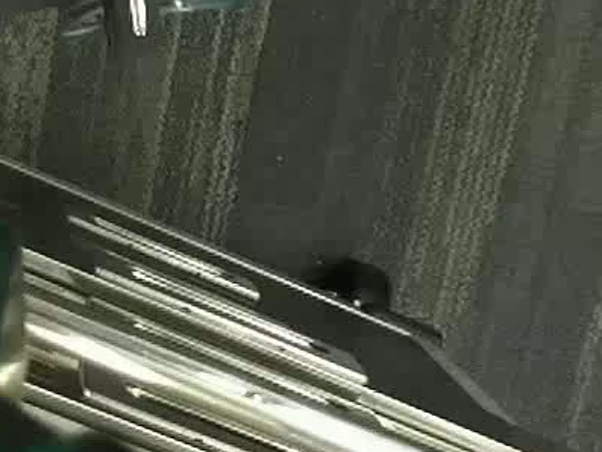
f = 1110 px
Operator: Guess how far the point at column 15, row 82 is from the lens.
Robot: 131 centimetres or so.
Operator: How far away from the viewer does the point at column 229, row 122 sit?
Robot: That's 137 centimetres.
Operator: the depth at the point at column 381, row 414?
Robot: The point at column 381, row 414 sits about 62 centimetres away.
